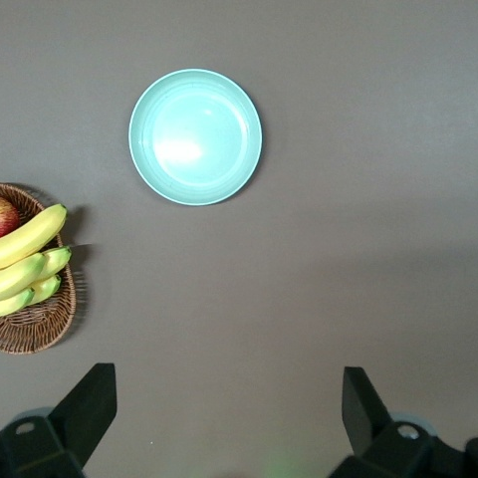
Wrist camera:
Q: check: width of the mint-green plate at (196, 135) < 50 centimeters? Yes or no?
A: Yes
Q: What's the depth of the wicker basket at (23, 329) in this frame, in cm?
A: 64
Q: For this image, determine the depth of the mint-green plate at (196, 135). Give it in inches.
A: 23
